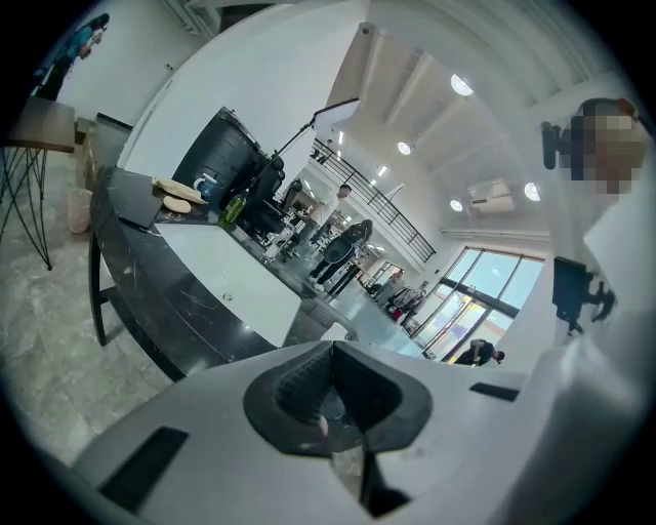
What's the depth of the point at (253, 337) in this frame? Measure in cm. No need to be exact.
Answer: 27 cm
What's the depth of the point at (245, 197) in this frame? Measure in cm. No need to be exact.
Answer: 60 cm
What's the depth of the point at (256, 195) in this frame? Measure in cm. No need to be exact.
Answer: 156 cm
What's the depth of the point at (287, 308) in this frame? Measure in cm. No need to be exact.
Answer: 47 cm
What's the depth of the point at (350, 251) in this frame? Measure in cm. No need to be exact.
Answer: 228 cm
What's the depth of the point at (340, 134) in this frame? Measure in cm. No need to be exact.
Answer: 493 cm
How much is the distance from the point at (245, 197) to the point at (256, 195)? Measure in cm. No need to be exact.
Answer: 117 cm
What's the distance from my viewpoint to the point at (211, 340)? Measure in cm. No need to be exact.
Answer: 20 cm
